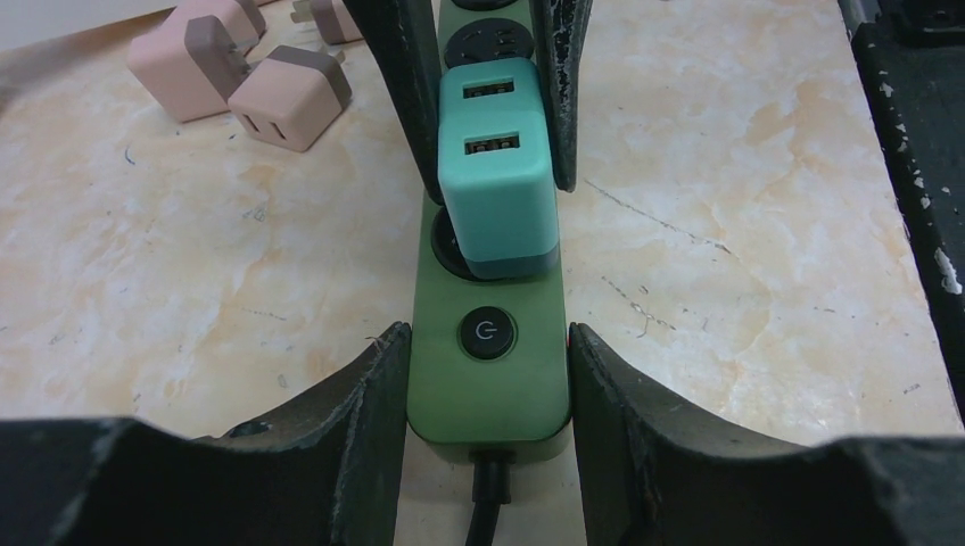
(1) how wide is the pink USB plug located at x=293, y=96, more than 2.6 centimetres? (yes/no)
Solution: yes
(2) Please, the length of the teal USB plug located at x=497, y=182 (cm)? Round it. Say it as you would aloud.
Solution: six centimetres
(3) What depth does the camera see the pink USB plug located at x=293, y=96 at (cm)? Round it. Say it as you would aloud.
Solution: twenty-three centimetres
(4) 1 centimetre wide hole, the teal USB plug located at x=497, y=182 pass or not
(yes/no)
Solution: no
(5) What's the depth of the green power strip located at x=487, y=404 in this frame (cm)? Round it. Say it as you would aloud.
Solution: thirteen centimetres
